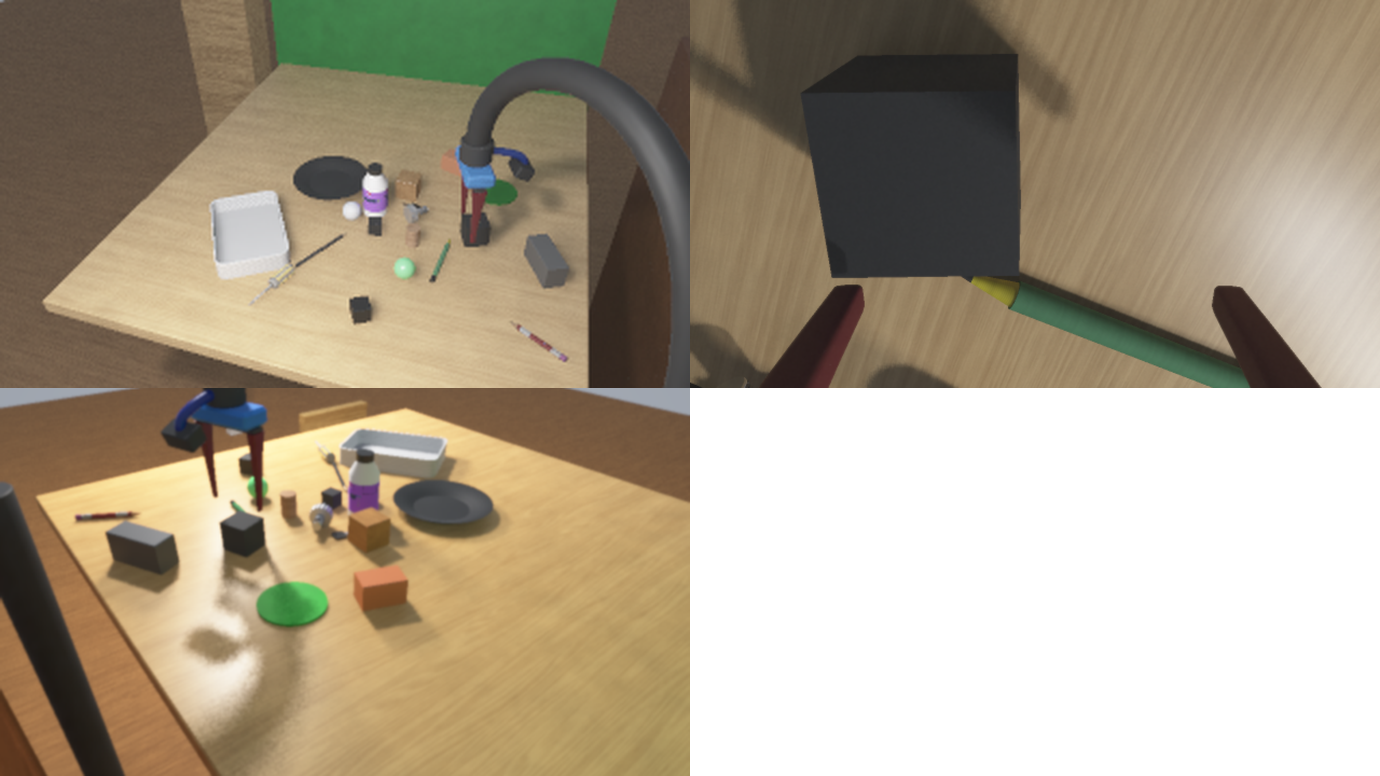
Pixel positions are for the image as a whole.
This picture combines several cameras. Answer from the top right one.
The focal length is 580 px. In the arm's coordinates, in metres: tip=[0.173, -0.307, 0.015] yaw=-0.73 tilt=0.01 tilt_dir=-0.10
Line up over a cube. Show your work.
Cube: pixel (919, 165)
Where the gripper would land: (1035, 201)
Offset right in the picture ≈ -0.028 m
Offset up in the picture ≈ 0.030 m
Picture right, in the arm's axes = (cos(yaw), sin(yaw)) = (cos(-0.73), sin(-0.73)) = (0.745, -0.667)
Picture up, in the arm's axes = (-sin(yaw), cos(yaw)) = (0.667, 0.745)
Move = offset right × picture right + offset up × picture up = -0.028 × (0.745, -0.667) + 0.030 × (0.667, 0.745) = (-0.001, 0.041) m
Target = tip + move = (0.173, -0.307) + (-0.001, 0.041) = (0.172, -0.266) m
Distance to move = √((-0.001)² + 0.041²) = 0.041 m
Already lined up (within 0.02 m)? 0.041 ≥ 0.02, so no
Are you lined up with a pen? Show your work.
Pen: pixel (1112, 332)
Where the gripper would land: (1035, 201)
Offset right in the picture ≈ 0.027 m
Offset up in the picture ≈ -0.045 m
Picture right, in the arm's axes = (cos(yaw), sin(yaw)) = (cos(-0.73), sin(-0.73)) = (0.745, -0.667)
Picture up, in the arm's axes = (-sin(yaw), cos(yaw)) = (0.667, 0.745)
Move = offset right × picture right + offset up × picture up = 0.027 × (0.745, -0.667) + (-0.045) × (0.667, 0.745) = (-0.010, -0.052) m
Target = tip + move = (0.173, -0.307) + (-0.010, -0.052) = (0.163, -0.359) m
Distance to move = √((-0.010)² + (-0.052)²) = 0.053 m
Lined up (within 0.02 m)? 0.053 ≥ 0.02, so no
